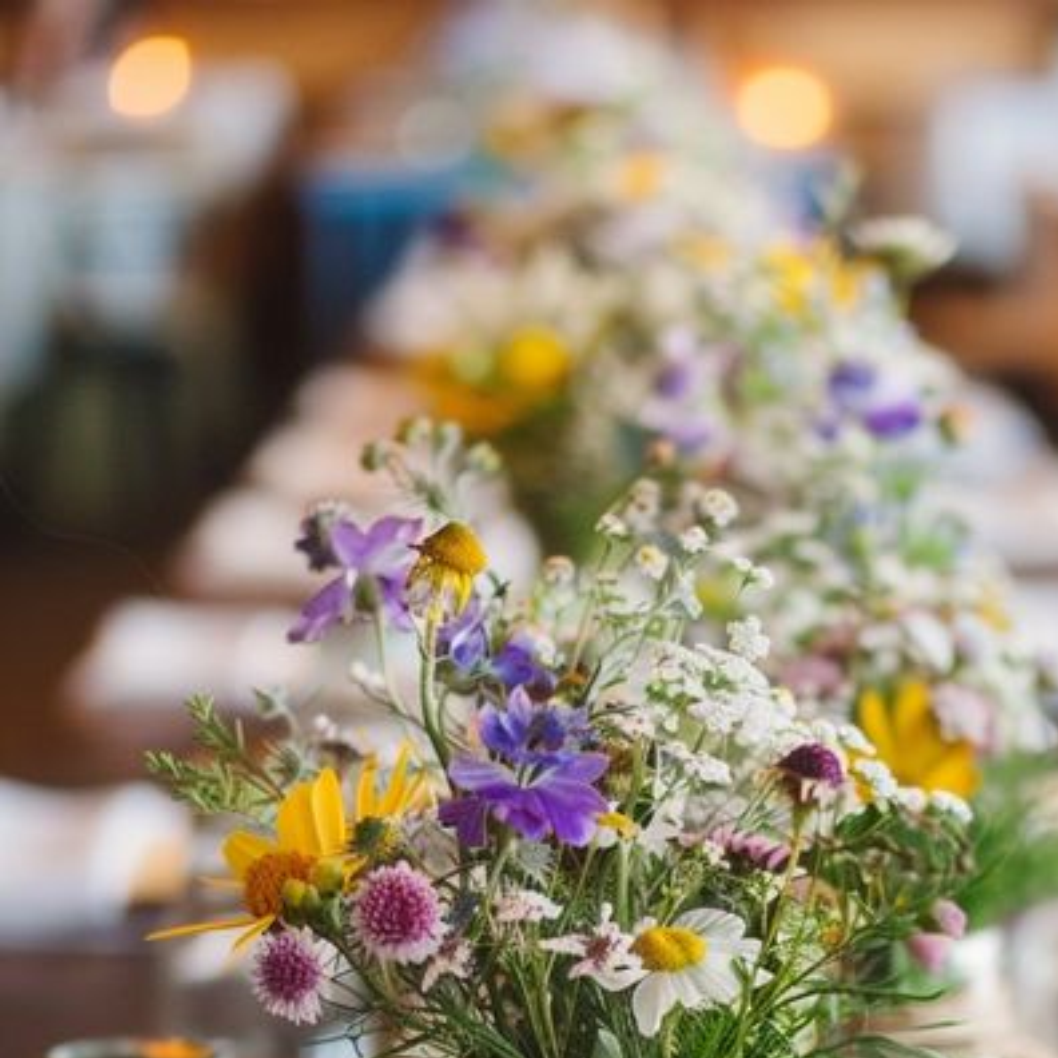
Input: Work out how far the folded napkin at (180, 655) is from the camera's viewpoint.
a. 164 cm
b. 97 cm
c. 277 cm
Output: c
